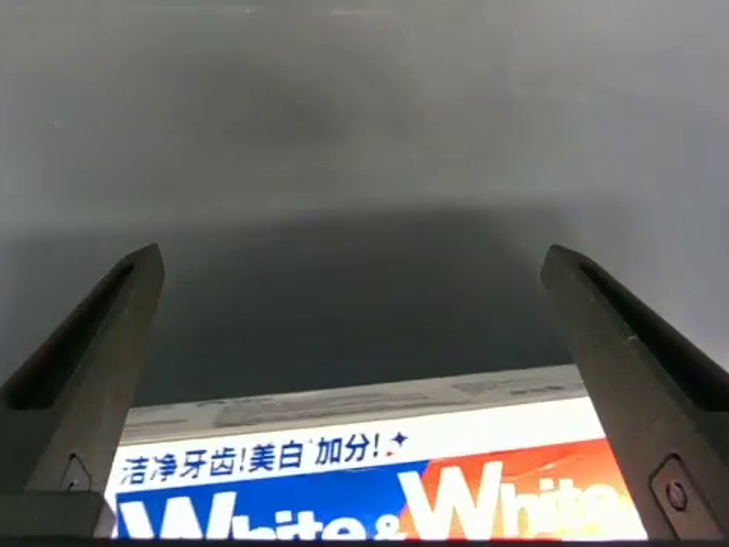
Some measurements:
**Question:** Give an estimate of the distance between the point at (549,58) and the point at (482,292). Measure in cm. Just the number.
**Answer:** 8.9

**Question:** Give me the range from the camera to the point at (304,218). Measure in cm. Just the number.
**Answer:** 16.4

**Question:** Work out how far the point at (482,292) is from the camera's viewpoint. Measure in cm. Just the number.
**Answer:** 17.3

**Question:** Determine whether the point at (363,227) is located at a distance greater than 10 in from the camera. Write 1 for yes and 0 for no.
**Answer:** 0

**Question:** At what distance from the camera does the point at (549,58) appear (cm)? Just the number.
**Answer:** 18.7

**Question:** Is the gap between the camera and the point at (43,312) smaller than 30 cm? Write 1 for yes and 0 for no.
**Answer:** 1

